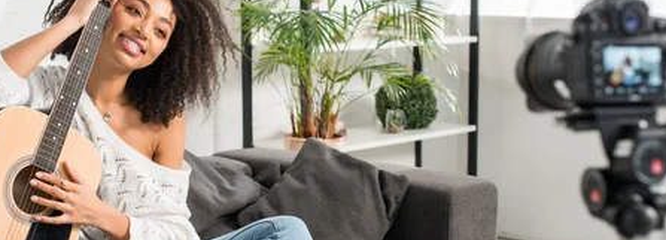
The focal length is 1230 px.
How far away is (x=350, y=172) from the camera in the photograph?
309 centimetres

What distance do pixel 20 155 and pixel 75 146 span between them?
13 cm

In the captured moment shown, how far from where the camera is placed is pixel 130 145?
2.47 metres

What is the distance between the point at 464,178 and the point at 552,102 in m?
1.88

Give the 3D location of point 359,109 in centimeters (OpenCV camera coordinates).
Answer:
(10, -4, 452)

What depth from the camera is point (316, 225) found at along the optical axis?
9.74 ft

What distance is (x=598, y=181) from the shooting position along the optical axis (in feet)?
3.87

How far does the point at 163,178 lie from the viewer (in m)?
2.46

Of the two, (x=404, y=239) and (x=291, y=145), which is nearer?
(x=404, y=239)

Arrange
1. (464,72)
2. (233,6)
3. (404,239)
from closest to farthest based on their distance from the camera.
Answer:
1. (404,239)
2. (233,6)
3. (464,72)

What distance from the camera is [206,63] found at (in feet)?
8.59

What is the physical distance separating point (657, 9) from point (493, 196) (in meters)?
1.49

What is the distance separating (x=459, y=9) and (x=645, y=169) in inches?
140

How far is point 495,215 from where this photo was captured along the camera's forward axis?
3115 millimetres

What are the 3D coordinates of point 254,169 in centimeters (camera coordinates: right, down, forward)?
(-21, 13, 330)

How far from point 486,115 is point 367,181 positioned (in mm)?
1737

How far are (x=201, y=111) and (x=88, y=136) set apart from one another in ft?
4.53

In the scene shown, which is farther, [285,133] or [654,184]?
[285,133]

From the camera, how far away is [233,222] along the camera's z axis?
3.03m

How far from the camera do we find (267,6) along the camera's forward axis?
3.64 meters

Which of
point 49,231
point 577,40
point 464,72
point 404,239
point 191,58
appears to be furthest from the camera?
point 464,72

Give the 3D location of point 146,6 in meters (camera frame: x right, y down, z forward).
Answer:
(-0.38, -0.23, 2.48)
